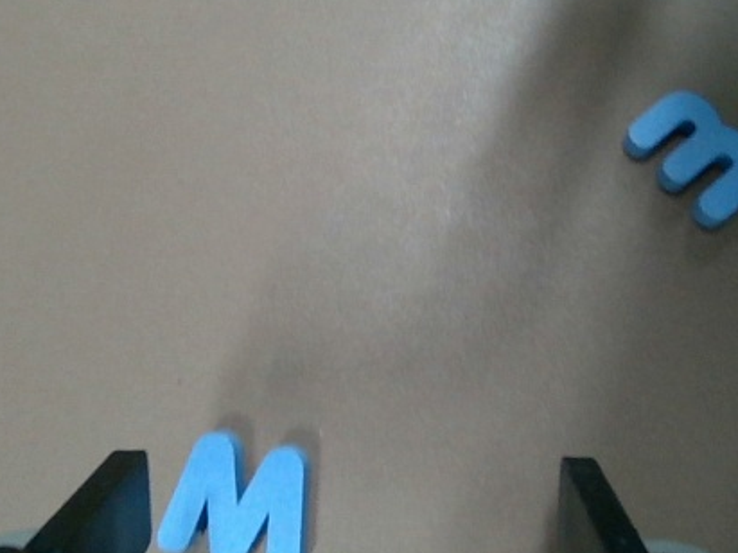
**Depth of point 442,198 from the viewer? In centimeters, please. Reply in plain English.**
It's 20.2 centimetres away.

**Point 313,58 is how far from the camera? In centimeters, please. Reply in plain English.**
It's roughly 21.6 centimetres from the lens.

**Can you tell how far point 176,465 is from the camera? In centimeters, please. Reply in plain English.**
About 19.8 centimetres.

